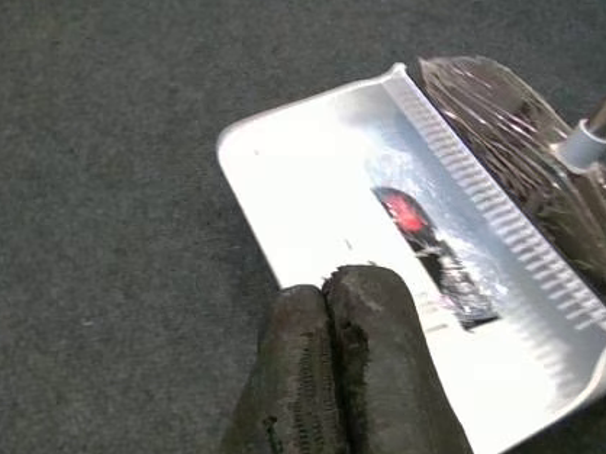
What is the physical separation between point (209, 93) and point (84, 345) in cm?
24.6

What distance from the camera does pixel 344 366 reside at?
76mm

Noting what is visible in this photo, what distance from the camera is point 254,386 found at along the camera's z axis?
77mm

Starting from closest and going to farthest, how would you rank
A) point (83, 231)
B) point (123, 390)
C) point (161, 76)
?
point (123, 390) → point (83, 231) → point (161, 76)

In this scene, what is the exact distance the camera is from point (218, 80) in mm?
533

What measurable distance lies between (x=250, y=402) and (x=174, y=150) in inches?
16.98

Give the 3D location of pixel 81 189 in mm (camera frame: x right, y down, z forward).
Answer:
(-173, -30, 461)

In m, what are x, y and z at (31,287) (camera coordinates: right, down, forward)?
(-0.189, 0.042, 0.410)

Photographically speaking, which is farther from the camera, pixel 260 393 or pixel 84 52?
pixel 84 52

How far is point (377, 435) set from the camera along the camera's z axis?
63 millimetres

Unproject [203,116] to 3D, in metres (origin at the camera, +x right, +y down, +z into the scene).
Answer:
(-0.086, -0.095, 0.507)

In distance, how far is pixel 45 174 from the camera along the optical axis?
468 millimetres

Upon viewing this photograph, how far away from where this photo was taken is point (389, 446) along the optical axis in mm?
62

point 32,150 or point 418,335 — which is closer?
point 418,335

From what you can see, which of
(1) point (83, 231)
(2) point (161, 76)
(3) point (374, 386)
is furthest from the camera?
(2) point (161, 76)

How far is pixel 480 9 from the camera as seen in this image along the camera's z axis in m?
0.604

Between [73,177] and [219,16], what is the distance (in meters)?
0.233

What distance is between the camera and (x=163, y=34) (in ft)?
1.873

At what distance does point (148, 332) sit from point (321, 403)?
13.47 inches

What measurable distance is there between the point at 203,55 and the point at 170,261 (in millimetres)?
227

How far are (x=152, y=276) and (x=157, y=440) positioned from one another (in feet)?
0.370

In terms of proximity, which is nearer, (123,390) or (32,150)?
(123,390)

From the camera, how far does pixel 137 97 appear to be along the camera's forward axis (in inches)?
20.45
